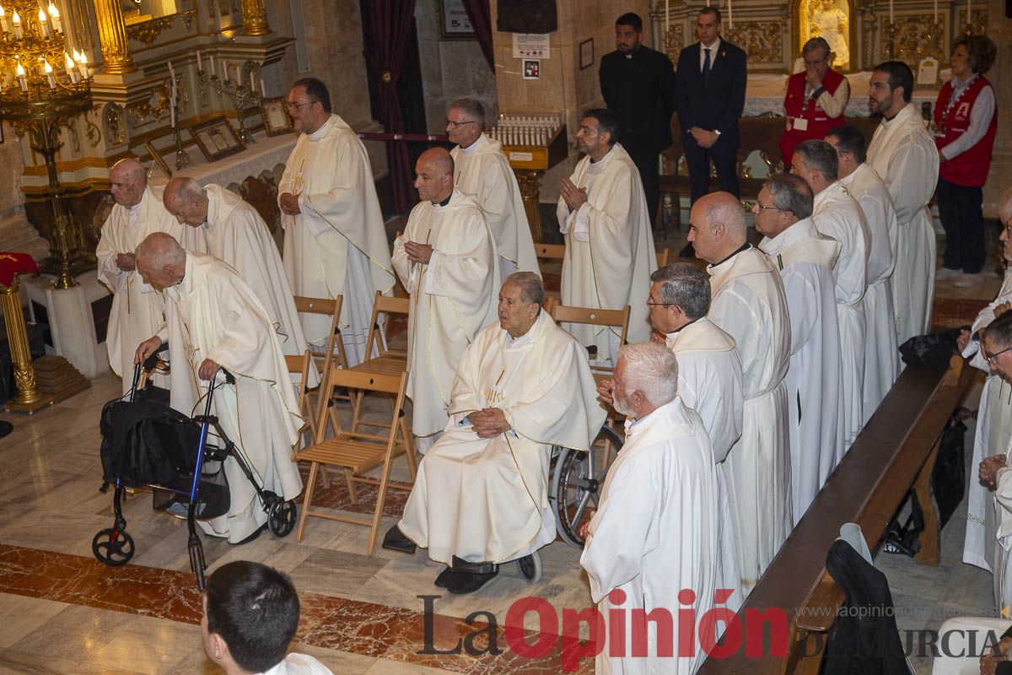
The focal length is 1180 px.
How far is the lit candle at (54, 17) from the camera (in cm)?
846.1
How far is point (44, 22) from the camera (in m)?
8.641
